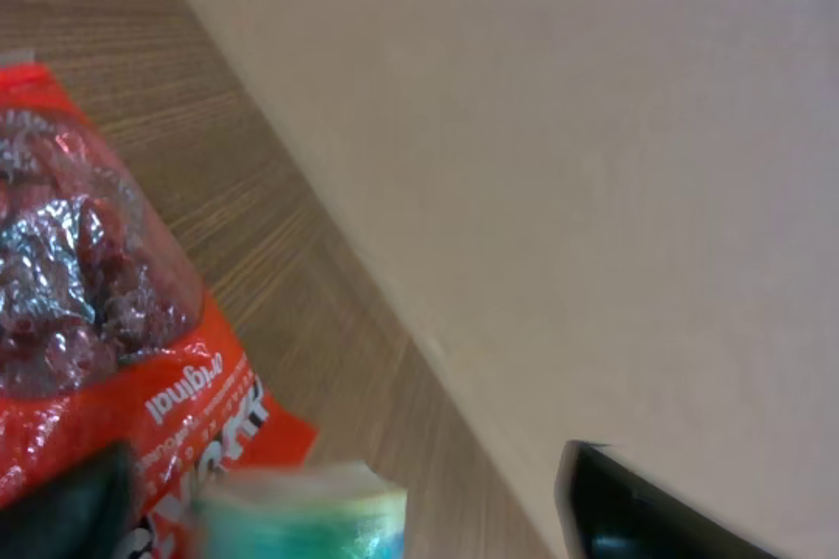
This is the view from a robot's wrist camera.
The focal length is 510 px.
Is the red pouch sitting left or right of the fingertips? left
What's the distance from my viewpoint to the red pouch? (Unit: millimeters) roughly 125 mm
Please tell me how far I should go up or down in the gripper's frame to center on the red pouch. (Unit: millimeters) up 4 mm
